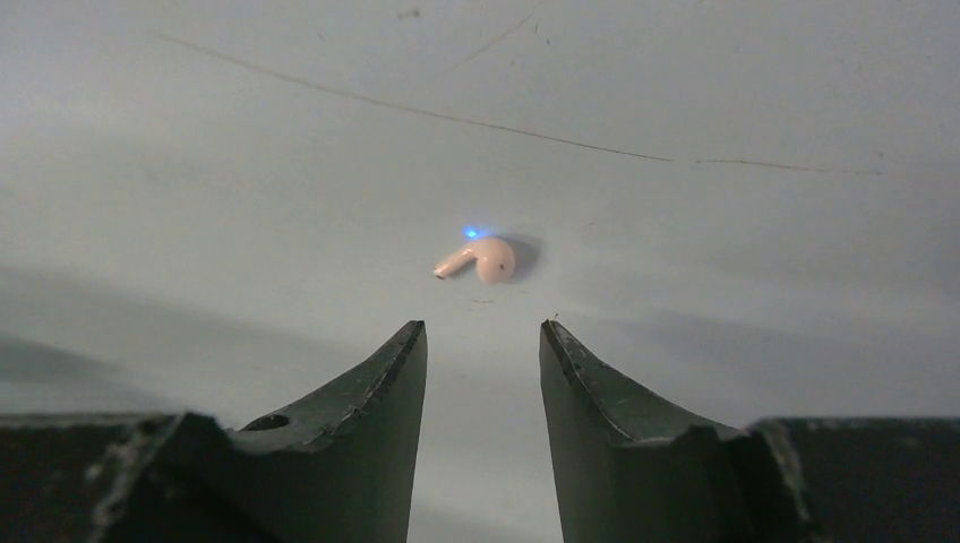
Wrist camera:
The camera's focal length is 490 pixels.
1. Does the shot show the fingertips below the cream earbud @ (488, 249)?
Yes.
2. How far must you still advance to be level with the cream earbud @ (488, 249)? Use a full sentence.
In the gripper's forward direction, the gap from the tips to the cream earbud @ (488, 249) measures 4.4 centimeters.
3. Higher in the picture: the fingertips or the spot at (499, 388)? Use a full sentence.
In the picture, the fingertips appear higher than the spot at (499, 388).
